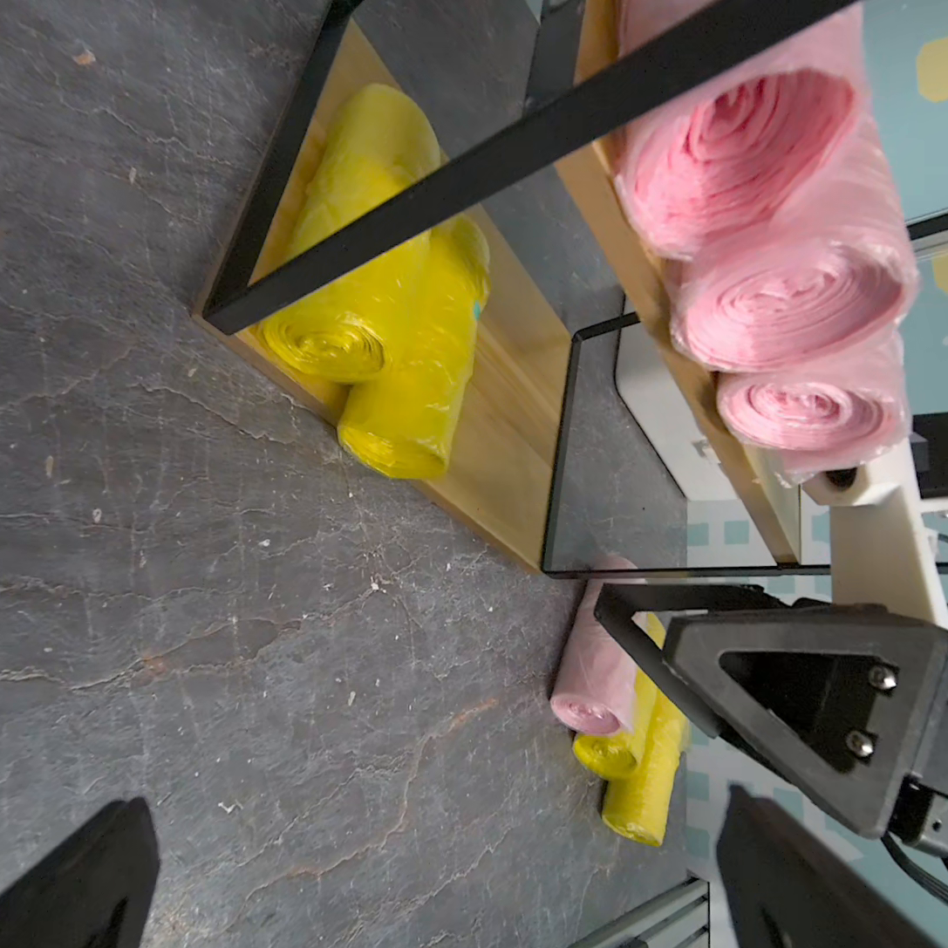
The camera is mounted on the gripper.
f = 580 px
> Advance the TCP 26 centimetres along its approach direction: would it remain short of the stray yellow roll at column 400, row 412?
no
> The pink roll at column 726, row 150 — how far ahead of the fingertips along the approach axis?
11.2 centimetres
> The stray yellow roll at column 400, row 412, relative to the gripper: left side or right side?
left
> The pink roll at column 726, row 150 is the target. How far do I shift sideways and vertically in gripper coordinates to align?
7.8 centimetres right / 9.7 centimetres up
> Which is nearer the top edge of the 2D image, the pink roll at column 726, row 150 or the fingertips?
the pink roll at column 726, row 150
